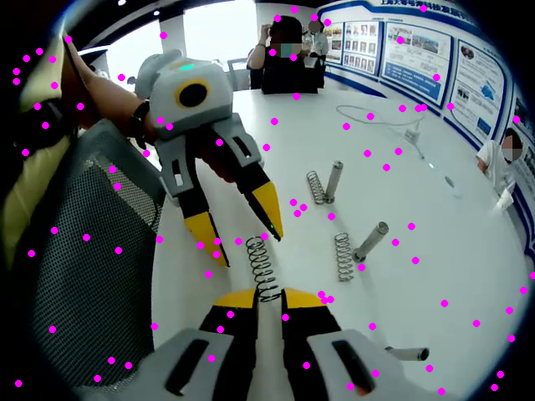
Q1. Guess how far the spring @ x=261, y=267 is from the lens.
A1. 16.7 cm

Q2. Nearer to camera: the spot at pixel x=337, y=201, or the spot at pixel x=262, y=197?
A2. the spot at pixel x=262, y=197

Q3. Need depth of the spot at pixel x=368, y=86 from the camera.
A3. 213.8 cm

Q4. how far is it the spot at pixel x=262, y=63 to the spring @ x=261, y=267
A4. 92.8 cm

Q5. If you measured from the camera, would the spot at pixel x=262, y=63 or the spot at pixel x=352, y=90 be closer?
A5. the spot at pixel x=262, y=63

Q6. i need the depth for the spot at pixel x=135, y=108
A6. 16.0 cm

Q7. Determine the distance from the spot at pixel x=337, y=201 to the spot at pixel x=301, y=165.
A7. 8.7 cm

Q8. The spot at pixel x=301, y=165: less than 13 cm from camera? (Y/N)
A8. N

